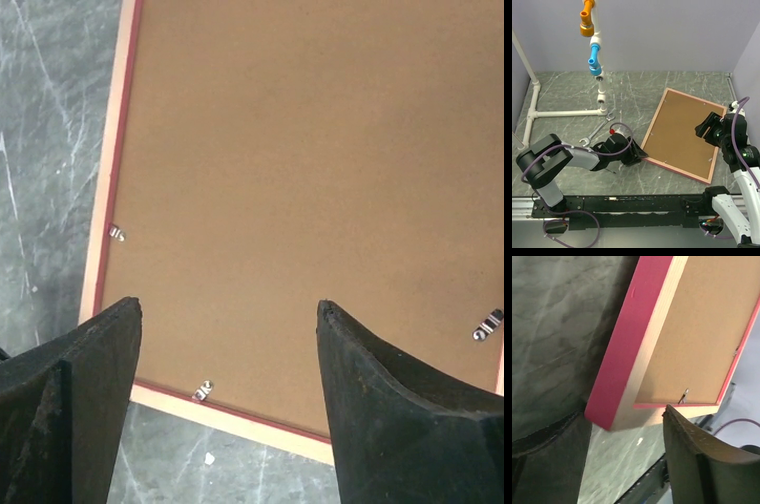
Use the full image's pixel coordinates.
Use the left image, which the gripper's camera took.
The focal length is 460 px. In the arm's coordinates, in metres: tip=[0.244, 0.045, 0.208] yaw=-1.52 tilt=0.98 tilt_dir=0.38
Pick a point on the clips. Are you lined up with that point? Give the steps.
Clips: pixel (487, 323)
Going straight down, the gripper lands at: (358, 284)
Error right in the image ≈ 0.082 m
Error up in the image ≈ -0.024 m
Image right, in the arm's axes = (cos(yaw), sin(yaw)) = (cos(-1.52), sin(-1.52)) = (0.051, -0.999)
Image up, in the arm's axes = (-sin(yaw), cos(yaw)) = (0.999, 0.051)
Move = error right * image right + error up * image up = 0.082 * (0.051, -0.999) + (-0.024) * (0.999, 0.051) = (-0.020, -0.083) m
Target = tip + move = (0.244, 0.045) + (-0.020, -0.083) = (0.224, -0.038) m
Length of the move = sqrt((-0.020)^2 + (-0.083)^2) = 0.085 m
Lined up (within 0.02 m)? 0.085 >= 0.02, so no
